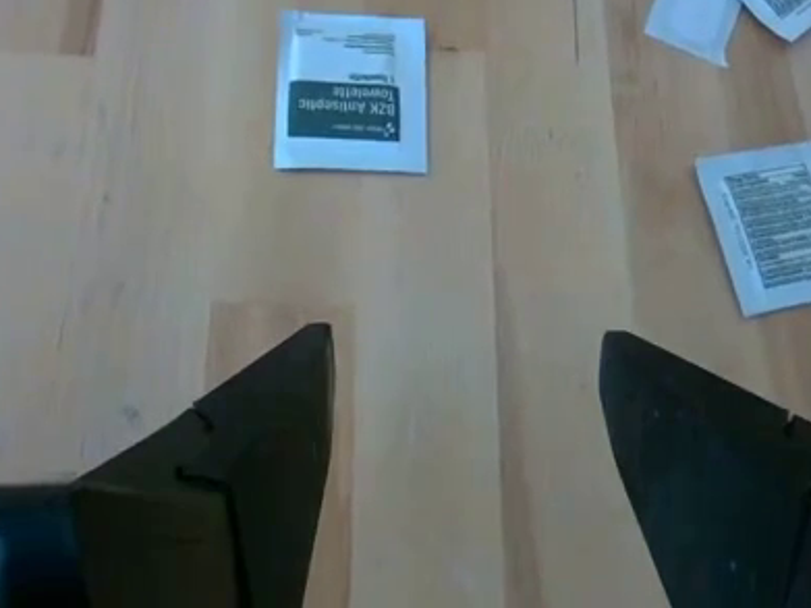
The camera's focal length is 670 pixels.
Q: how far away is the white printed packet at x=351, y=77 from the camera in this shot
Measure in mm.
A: I'd say 225 mm.
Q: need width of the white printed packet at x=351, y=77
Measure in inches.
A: Around 2.0 in, I'd say.
